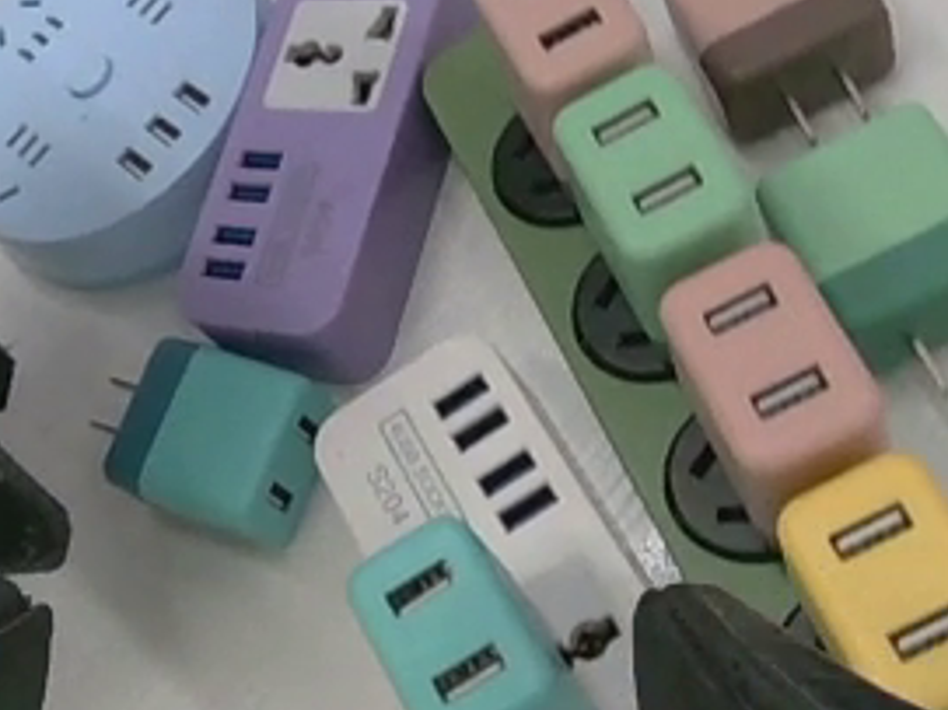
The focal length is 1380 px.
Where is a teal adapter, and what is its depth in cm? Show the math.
Position in the image: (487, 687)
Edge pixels: (403, 701), (537, 619)
Span in the image = √((537 − 403)² + (701 − 619)²) = 157 px
Physical span ≈ 2.7 cm
Distance = focal length × physical span / span in the image = 1380 × 2.7 / 157 = 23.7 cm
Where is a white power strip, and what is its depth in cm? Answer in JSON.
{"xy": [449, 438], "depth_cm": 30.2}
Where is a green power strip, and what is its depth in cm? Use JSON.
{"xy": [627, 379], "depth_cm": 29.1}
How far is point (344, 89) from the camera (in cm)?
34.9
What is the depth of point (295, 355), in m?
0.340
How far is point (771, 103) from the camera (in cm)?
31.7
